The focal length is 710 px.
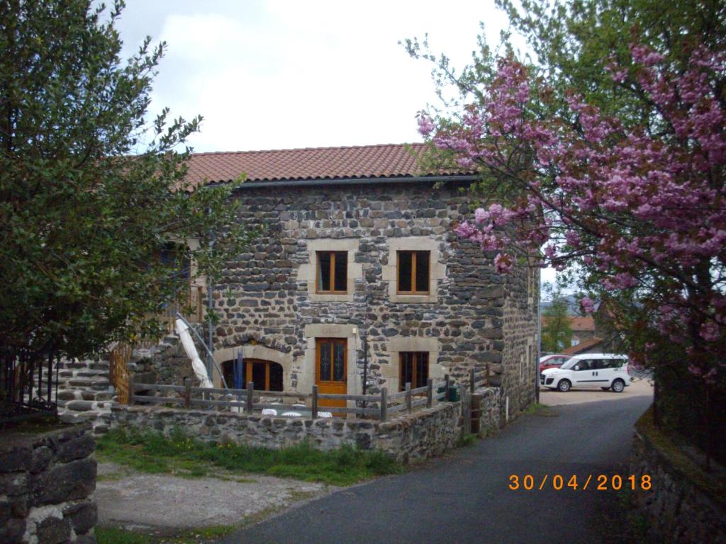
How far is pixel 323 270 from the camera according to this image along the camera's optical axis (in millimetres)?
16203

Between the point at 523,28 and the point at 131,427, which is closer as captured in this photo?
the point at 523,28

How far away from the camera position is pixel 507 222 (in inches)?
266

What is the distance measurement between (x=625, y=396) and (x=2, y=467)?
25.6m

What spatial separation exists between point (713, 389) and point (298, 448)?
6042 mm

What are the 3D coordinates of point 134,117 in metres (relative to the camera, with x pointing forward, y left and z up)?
(5.78, 1.86, 1.26)

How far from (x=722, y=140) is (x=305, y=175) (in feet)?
37.6

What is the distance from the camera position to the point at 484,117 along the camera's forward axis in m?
7.85

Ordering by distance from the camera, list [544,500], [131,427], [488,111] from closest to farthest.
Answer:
[488,111]
[544,500]
[131,427]

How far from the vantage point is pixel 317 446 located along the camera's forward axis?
10.8 m

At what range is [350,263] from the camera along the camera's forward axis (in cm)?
1583

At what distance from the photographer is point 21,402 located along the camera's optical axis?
5.54 m

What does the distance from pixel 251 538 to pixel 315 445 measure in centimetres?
390

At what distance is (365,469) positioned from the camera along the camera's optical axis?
10.3 meters

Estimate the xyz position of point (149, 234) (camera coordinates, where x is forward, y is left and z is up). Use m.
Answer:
(5.58, 1.67, 0.30)

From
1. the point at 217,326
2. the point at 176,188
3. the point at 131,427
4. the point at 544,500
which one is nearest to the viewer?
the point at 176,188

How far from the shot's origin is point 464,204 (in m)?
15.3

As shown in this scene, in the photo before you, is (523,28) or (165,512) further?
(523,28)

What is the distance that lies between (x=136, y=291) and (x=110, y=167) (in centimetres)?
100

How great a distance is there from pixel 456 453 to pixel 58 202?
9.35 m

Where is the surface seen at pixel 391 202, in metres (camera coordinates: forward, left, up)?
(15.62, -0.62, 1.54)

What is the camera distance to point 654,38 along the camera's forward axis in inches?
273

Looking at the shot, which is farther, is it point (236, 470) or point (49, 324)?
point (236, 470)
